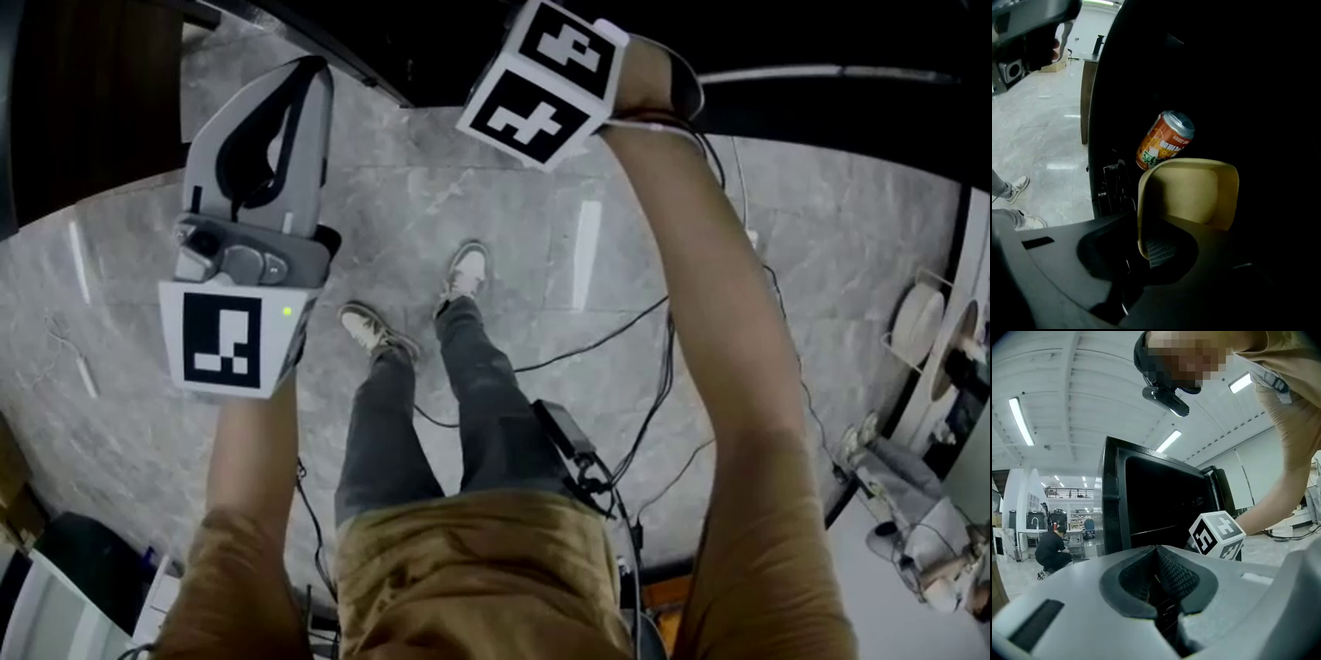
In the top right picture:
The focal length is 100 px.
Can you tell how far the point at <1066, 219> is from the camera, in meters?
0.456 meters

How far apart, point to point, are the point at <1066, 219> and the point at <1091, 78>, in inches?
37.3 inches

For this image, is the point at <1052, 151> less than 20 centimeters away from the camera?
Nope

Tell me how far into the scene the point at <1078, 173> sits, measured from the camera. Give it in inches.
25.6 inches

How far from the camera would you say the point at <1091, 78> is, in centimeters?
37.8 centimeters

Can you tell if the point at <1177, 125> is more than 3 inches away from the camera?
Yep

